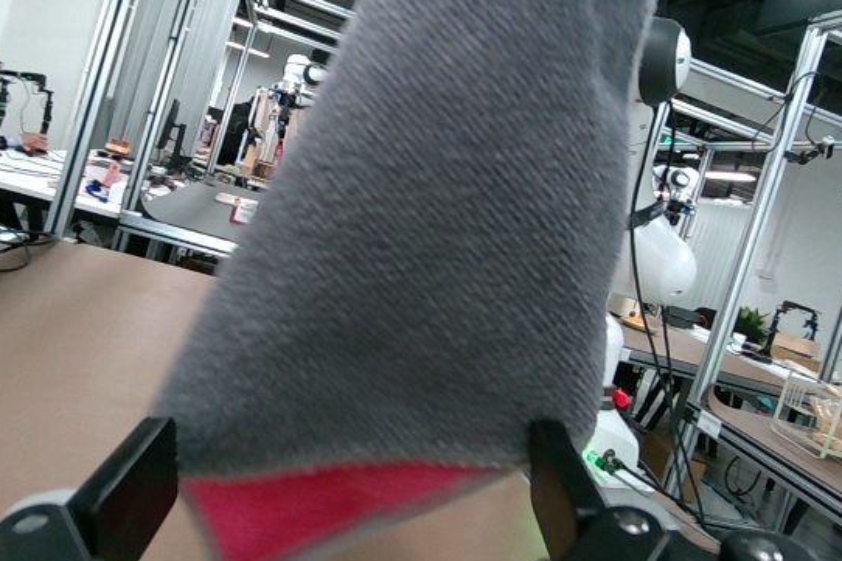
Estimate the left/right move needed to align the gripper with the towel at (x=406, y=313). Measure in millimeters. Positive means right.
13
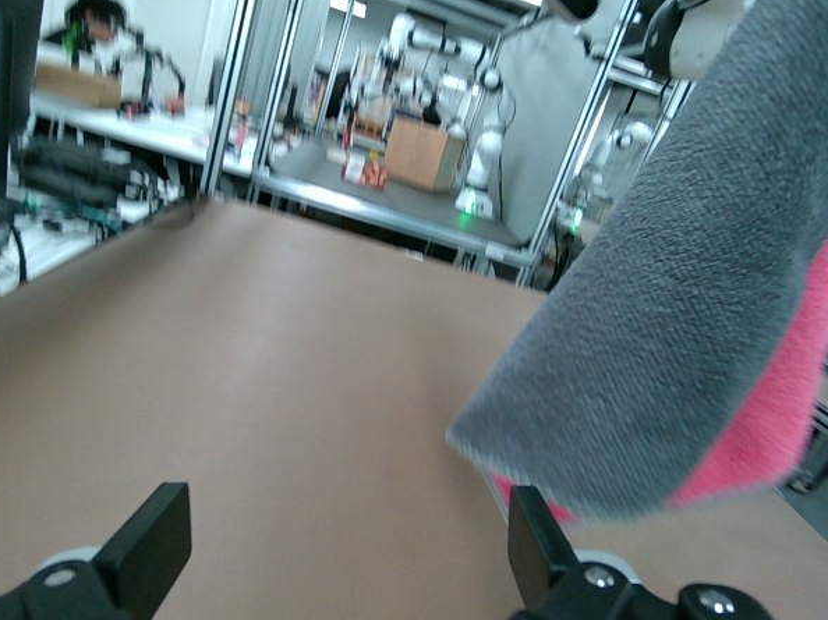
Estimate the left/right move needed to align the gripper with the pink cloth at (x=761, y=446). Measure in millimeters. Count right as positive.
151
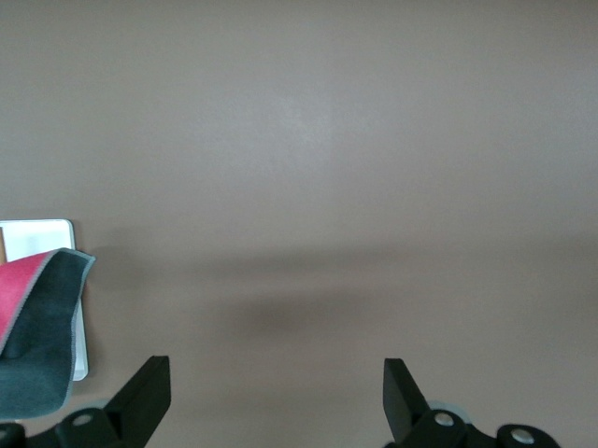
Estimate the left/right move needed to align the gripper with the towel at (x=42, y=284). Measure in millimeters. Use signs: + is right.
-327
